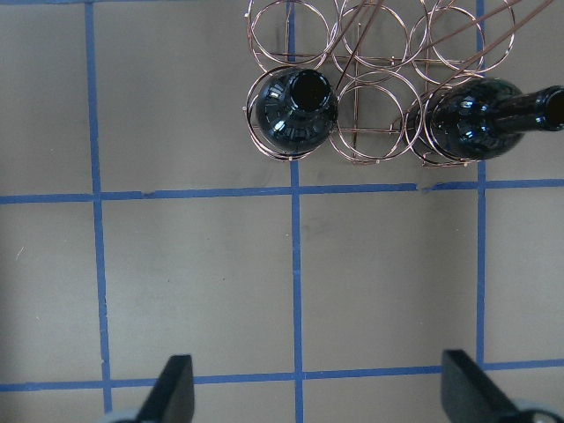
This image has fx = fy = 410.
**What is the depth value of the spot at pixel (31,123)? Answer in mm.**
493 mm

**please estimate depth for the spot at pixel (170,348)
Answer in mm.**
518 mm

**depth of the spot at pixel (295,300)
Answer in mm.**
521 mm

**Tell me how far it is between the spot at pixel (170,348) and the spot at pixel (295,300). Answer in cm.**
17.0 cm

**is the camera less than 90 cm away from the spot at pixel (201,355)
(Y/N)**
Y

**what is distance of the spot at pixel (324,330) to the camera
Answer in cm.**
52.5 cm

